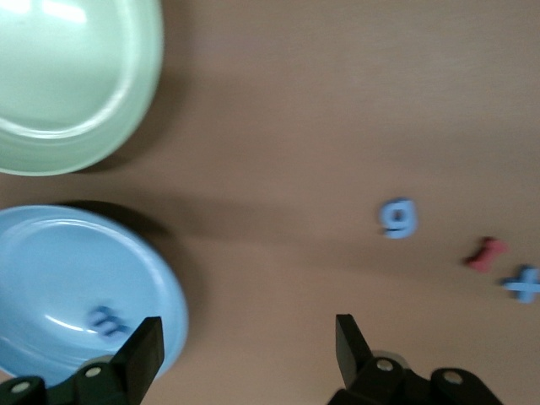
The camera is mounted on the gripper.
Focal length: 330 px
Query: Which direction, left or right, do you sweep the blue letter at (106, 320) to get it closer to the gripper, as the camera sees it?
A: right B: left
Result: A
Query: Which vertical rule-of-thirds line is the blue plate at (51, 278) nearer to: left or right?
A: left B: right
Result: A
